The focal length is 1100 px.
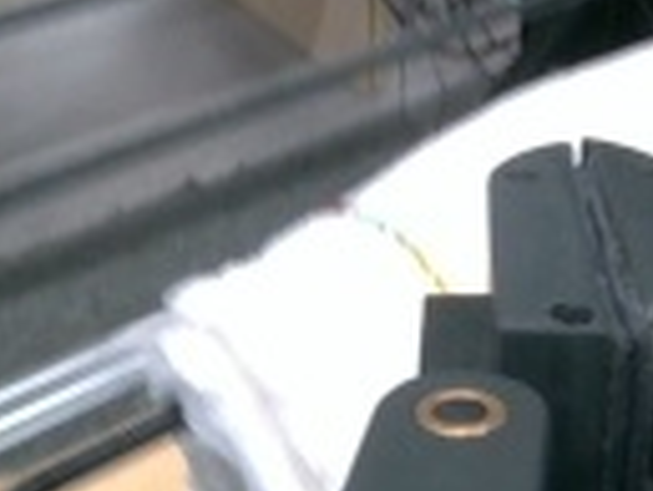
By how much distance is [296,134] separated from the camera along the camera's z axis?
171.3cm

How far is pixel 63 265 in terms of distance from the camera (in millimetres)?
1493

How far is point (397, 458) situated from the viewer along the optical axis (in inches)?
2.61

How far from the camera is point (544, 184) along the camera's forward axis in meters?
0.103

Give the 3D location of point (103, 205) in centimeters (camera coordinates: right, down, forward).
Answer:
(-30.5, -5.9, 158.7)

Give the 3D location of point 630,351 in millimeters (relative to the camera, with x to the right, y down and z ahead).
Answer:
(22, 8, 77)

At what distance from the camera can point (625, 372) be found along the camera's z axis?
3.04 inches

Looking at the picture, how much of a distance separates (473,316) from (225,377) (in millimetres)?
42

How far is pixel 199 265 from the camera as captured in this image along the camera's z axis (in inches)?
58.46

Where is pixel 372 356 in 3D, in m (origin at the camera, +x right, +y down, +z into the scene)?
(0.005, 0.012, 0.125)

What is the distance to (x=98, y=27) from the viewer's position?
6.437 feet

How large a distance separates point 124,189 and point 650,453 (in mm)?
1567

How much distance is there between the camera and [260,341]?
0.411 ft

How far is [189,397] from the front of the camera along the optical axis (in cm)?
12.7
